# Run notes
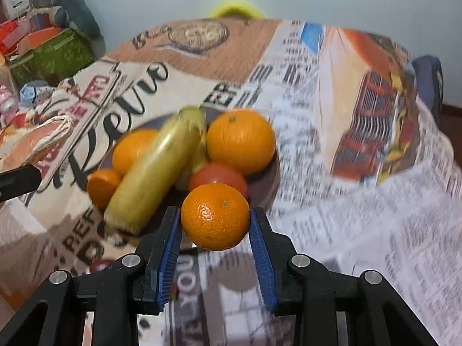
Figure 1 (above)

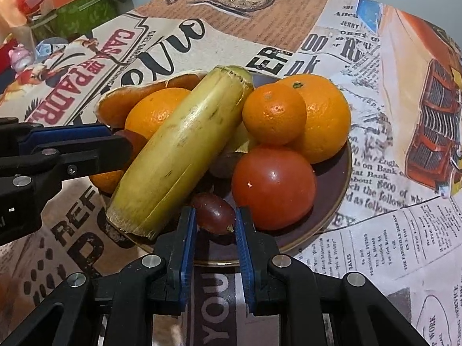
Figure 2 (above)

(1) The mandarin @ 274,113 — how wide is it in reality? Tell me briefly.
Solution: For the mandarin @ 274,113, the width is 3.4 cm.
